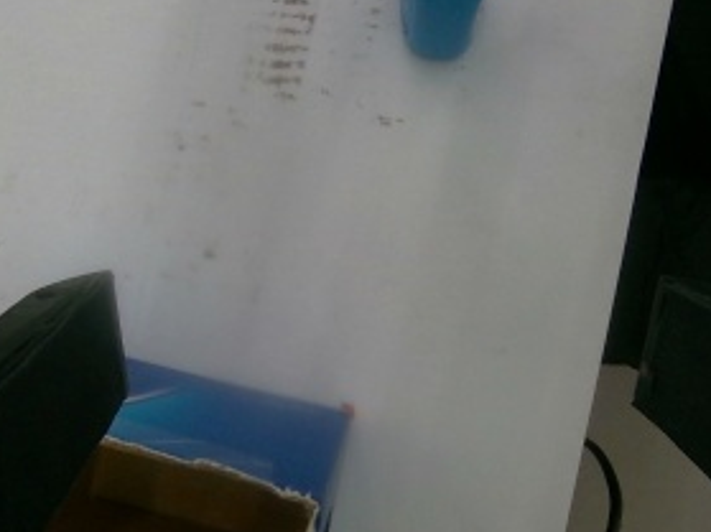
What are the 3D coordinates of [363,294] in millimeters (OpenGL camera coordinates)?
(4, -18, -355)

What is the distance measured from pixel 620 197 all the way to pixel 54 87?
0.384 meters

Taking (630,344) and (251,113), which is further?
(630,344)

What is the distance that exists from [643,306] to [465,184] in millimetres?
186

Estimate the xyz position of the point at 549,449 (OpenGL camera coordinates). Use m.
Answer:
(0.118, -0.113, -0.343)

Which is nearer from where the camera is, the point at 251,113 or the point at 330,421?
the point at 330,421

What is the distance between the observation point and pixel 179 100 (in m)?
0.371

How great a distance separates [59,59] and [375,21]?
221 millimetres

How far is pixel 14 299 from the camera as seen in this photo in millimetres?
366

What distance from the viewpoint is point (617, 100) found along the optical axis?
358mm

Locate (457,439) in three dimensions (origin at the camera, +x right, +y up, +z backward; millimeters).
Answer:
(63, -108, -346)

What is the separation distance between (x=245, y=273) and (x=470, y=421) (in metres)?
0.170

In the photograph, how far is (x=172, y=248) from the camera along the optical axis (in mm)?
363

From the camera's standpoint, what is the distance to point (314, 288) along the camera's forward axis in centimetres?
35.7

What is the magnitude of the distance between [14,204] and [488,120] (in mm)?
326

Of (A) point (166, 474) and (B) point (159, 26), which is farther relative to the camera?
(B) point (159, 26)

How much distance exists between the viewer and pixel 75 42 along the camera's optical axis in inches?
14.87

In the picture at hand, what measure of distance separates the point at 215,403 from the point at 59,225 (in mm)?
180

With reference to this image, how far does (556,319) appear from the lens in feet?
1.145

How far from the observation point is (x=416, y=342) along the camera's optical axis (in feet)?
1.153

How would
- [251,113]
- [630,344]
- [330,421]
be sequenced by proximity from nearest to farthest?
1. [330,421]
2. [251,113]
3. [630,344]

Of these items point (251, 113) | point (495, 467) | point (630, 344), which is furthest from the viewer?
point (630, 344)

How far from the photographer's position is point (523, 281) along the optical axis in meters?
0.352
